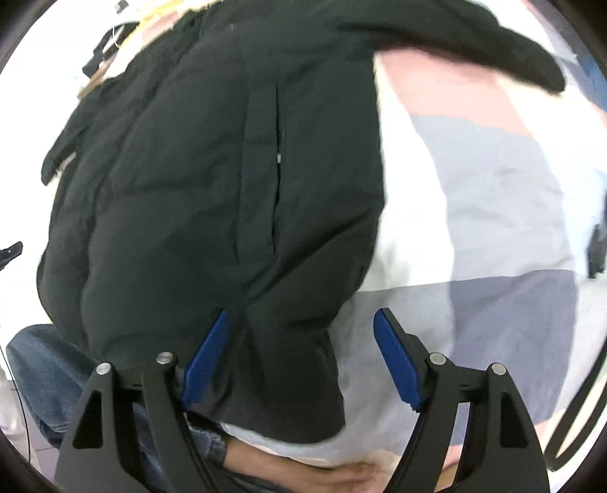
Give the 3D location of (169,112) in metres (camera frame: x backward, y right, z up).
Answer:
(-0.195, -0.146, 0.153)

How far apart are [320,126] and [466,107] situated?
0.18m

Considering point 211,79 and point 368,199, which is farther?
point 211,79

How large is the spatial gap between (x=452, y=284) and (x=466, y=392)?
0.375 feet

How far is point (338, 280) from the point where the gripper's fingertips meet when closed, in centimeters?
3.3

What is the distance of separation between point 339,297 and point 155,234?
0.15 meters

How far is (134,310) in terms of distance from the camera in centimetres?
15.5

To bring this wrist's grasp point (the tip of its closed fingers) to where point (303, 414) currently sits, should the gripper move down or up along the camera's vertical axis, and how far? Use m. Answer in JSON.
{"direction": "down", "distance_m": 0.069}

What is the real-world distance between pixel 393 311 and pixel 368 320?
2.0 cm

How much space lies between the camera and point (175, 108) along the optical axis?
0.635 feet

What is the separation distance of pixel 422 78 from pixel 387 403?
0.33m

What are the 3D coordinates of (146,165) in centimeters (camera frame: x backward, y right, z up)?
(-18.2, -15.1, 8.3)

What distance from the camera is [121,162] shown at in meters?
0.19

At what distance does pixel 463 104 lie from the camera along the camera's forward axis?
6.93 inches

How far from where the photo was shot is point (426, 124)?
181mm

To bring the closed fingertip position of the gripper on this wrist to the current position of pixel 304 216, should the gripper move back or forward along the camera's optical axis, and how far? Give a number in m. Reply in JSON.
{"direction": "forward", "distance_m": 0.025}

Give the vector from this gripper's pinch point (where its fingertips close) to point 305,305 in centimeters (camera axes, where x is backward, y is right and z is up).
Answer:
(-1.1, 0.1, 0.3)

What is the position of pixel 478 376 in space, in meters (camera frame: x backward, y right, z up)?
(-0.060, 0.068, -0.048)

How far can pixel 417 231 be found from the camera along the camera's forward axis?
16.8 cm

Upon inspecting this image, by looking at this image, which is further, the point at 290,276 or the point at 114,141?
the point at 114,141

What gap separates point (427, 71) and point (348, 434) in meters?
0.39

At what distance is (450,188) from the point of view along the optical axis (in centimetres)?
16.5

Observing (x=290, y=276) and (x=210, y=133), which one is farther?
(x=210, y=133)

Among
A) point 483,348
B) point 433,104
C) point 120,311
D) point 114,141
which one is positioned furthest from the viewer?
point 114,141

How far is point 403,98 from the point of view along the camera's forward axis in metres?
0.19

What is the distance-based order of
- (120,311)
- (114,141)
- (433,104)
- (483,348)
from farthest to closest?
(114,141)
(433,104)
(120,311)
(483,348)

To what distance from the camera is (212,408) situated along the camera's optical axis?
0.459 ft
